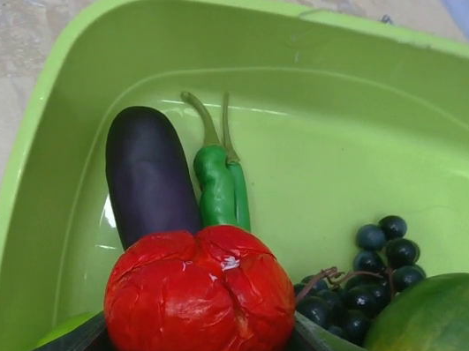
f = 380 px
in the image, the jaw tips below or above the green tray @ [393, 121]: below
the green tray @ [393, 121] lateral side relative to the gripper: right
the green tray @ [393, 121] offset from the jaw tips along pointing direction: 16.3 cm
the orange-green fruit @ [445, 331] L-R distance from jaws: right by 10.7 cm
